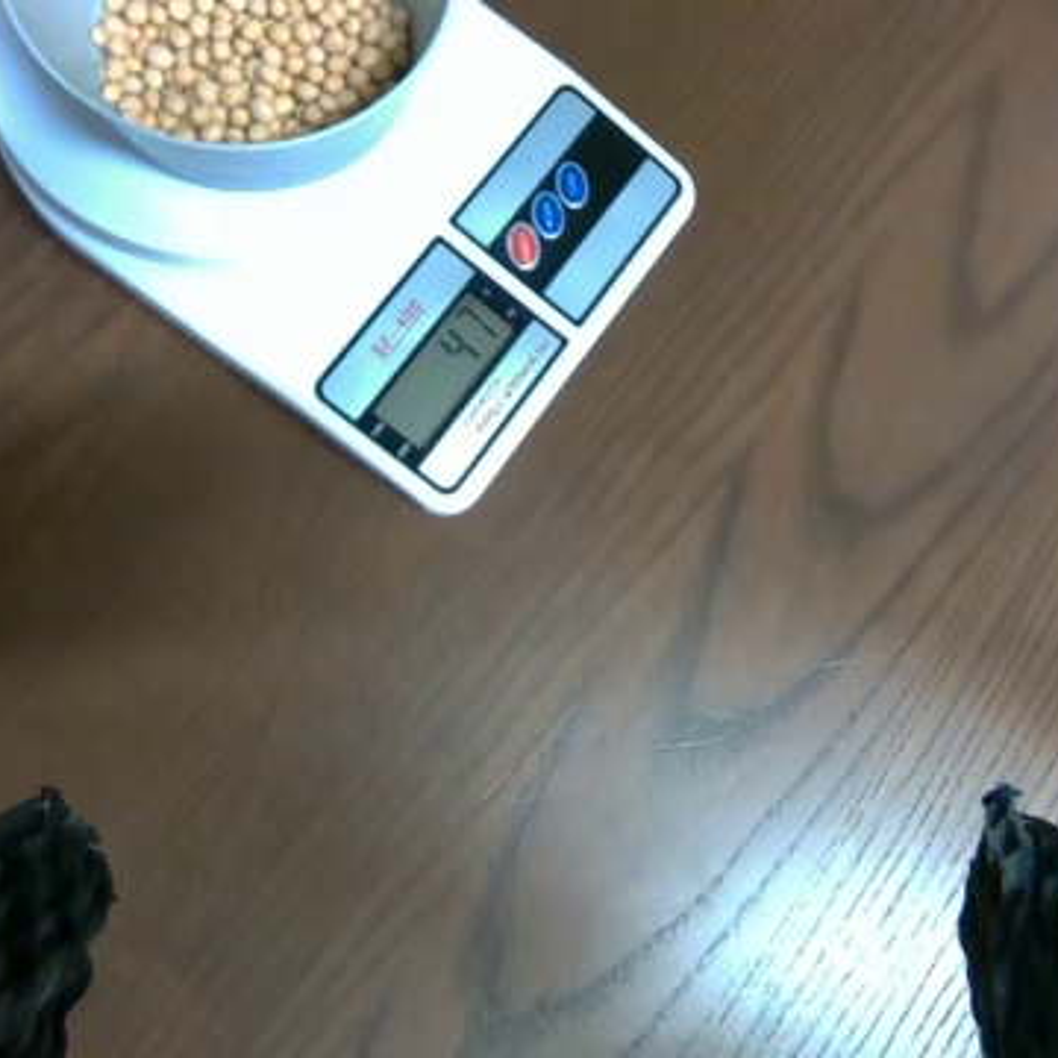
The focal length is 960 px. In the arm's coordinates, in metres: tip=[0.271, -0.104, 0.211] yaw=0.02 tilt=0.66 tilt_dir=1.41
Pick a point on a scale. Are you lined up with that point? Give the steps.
Scale: pixel (407, 289)
Spot straight below the gripper: (444, 761)
Gap right in the image ≈ -0.017 m
Gap up in the image ≈ 0.149 m
Image right, in the arm's axes = (cos(yaw), sin(yaw)) = (cos(0.02), sin(0.02)) = (1.000, 0.020)
Image up, in the arm's axes = (-sin(yaw), cos(yaw)) = (-0.020, 1.000)
Move = gap right × image right + gap up × image up = -0.017 × (1.000, 0.020) + 0.149 × (-0.020, 1.000) = (-0.020, 0.149) m
Goal = tip + move = (0.271, -0.104) + (-0.020, 0.149) = (0.251, 0.045) m
Distance to move = √((-0.020)² + 0.149²) = 0.150 m
Lined up (within 0.02 m)? 0.150 ≥ 0.02, so no
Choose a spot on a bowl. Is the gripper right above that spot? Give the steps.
Bowl: pixel (236, 166)
Spot straight below the gripper: (444, 761)
Gap right in the image ≈ -0.063 m
Gap up in the image ≈ 0.159 m
Image right, in the arm's axes = (cos(yaw), sin(yaw)) = (cos(0.02), sin(0.02)) = (1.000, 0.020)
Image up, in the arm's axes = (-sin(yaw), cos(yaw)) = (-0.020, 1.000)
Move = gap right × image right + gap up × image up = -0.063 × (1.000, 0.020) + 0.159 × (-0.020, 1.000) = (-0.066, 0.158) m
Goal = tip + move = (0.271, -0.104) + (-0.066, 0.158) = (0.205, 0.054) m
Distance to move = √((-0.066)² + 0.158²) = 0.171 m
Lined up (within 0.02 m)? 0.171 ≥ 0.02, so no
